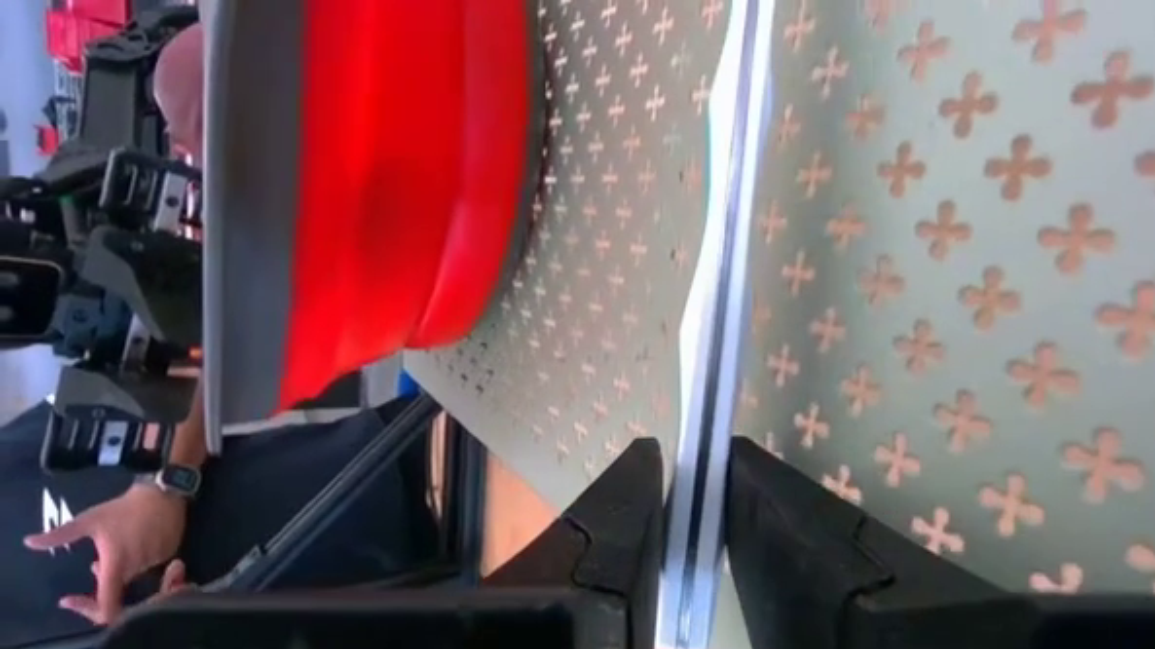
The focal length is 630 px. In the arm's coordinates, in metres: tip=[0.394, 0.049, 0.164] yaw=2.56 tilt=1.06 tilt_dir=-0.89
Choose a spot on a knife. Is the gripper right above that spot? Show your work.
Knife: at (719, 232)
Going straight down, the gripper lands at: (747, 451)
Gap right in the picture ≈ 0.007 m (as if seen from straight overhead; perspective puts the point's pixel left of the landing spot)
Gap up in the picture ≈ 0.039 m
Picture right, in the arm's axes = (cos(yaw), sin(yaw)) = (cos(2.56), sin(2.56)) = (-0.836, 0.549)
Picture up, in the arm's axes = (-sin(yaw), cos(yaw)) = (-0.549, -0.836)
Move = gap right × picture right + gap up × picture up = 0.007 × (-0.836, 0.549) + 0.039 × (-0.549, -0.836) = (-0.027, -0.029) m
Goal = tip + move = (0.394, 0.049) + (-0.027, -0.029) = (0.367, 0.020) m
Distance to move = √((-0.027)² + (-0.029)²) = 0.040 m
Lined up (within 0.02 m)? 0.040 ≥ 0.02, so no
